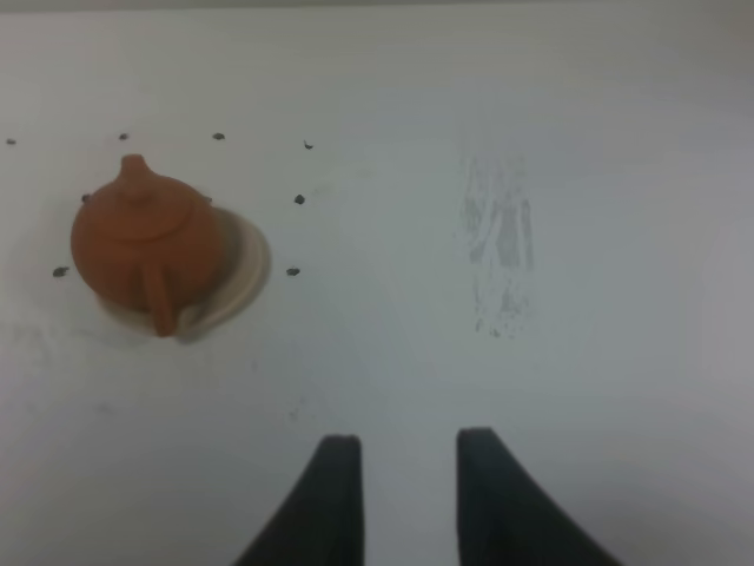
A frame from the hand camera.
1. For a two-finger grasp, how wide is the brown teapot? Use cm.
8.8
